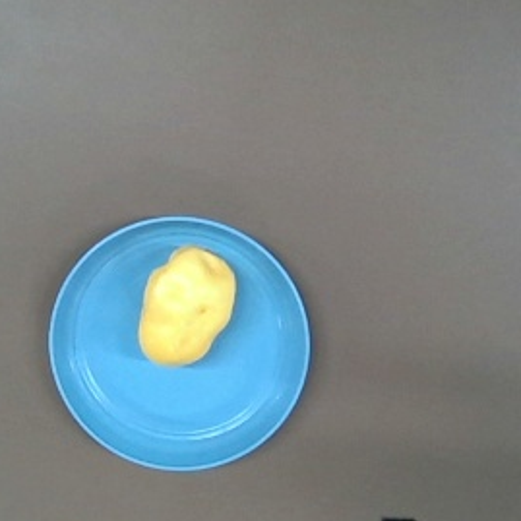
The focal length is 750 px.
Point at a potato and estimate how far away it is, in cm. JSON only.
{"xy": [186, 305], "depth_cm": 53.8}
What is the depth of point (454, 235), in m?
0.582
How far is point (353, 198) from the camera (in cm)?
58.0
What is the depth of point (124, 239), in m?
0.579
